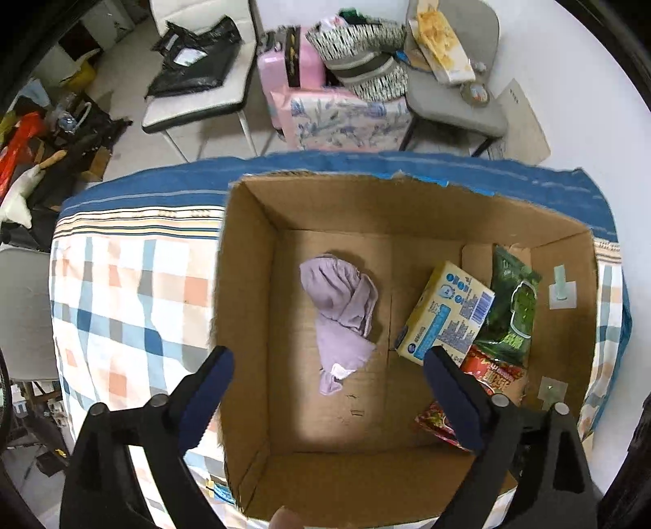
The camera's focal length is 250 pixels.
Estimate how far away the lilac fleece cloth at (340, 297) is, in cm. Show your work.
Real size ≈ 9.7 cm
Edge pixels: (333, 255), (353, 372)
Size in pixels = √((353 - 333)² + (372 - 255)²) = 119 px
Depth = focal length · real size / size in pixels = 250 · 9.7 / 119 = 20.4 cm
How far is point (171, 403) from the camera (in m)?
0.06
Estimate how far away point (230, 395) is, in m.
0.15
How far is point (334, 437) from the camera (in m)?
0.22
